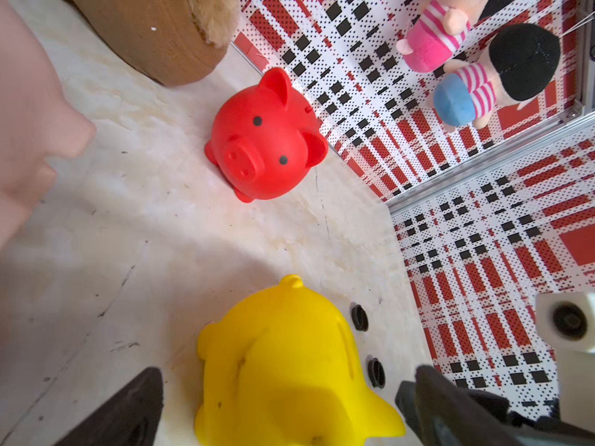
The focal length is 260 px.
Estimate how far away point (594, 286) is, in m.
0.497
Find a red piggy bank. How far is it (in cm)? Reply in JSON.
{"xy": [266, 145], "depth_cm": 22.6}
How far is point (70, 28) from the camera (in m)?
0.214
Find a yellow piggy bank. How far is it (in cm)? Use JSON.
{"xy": [292, 410], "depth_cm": 12.1}
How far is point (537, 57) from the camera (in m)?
0.412
